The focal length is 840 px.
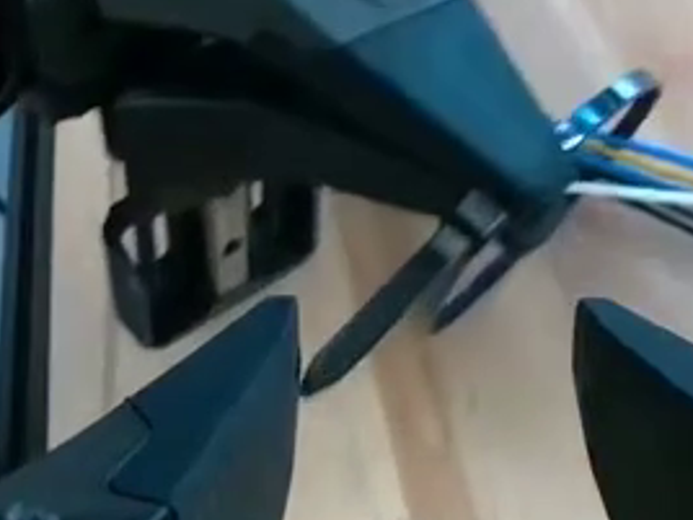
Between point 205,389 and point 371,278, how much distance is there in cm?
14.9

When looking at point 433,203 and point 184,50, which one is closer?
point 433,203

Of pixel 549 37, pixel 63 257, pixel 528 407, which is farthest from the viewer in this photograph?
pixel 63 257

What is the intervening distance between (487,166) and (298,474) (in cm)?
11.4

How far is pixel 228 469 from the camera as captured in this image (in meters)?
0.07

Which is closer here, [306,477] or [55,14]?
[55,14]

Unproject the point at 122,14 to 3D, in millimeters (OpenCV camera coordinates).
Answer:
(-35, -39, 131)

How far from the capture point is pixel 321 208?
24.2 cm

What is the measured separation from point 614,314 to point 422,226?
0.13m

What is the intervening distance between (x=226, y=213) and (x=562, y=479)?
0.10 m

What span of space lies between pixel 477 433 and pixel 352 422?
31 mm

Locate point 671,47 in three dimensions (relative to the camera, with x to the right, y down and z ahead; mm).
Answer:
(89, -58, 222)

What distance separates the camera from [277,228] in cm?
22.6

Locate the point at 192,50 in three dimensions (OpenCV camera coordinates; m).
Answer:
(-0.029, -0.039, 0.155)

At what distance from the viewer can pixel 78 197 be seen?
11.22 inches

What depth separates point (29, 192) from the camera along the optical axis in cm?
29.7

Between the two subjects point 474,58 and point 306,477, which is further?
point 306,477

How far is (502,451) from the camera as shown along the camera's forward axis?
190mm

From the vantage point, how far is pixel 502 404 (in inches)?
7.65

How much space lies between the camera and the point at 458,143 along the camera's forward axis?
0.12 m

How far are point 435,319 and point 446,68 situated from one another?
0.324ft

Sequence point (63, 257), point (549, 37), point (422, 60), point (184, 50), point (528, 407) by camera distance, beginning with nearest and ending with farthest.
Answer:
point (422, 60) < point (184, 50) < point (528, 407) < point (549, 37) < point (63, 257)

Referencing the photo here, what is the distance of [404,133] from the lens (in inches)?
4.82
